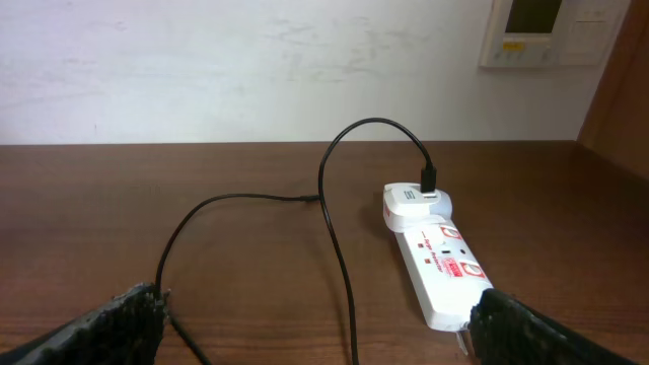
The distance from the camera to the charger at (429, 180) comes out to 347 mm.
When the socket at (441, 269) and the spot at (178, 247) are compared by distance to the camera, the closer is the socket at (441, 269).
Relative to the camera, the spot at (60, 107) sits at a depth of 564 mm.
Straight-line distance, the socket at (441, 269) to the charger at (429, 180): 93 mm.
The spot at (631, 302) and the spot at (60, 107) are 821 mm apart.
